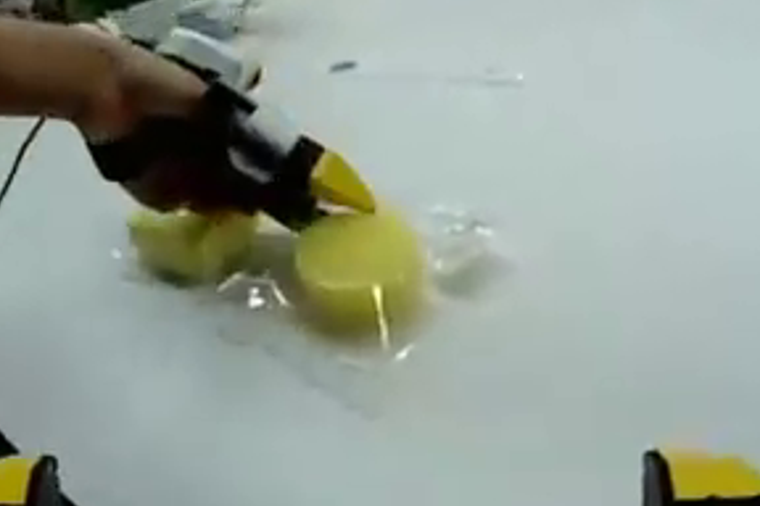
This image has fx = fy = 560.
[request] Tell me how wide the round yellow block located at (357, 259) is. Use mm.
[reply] The breadth of the round yellow block located at (357, 259) is about 74 mm.
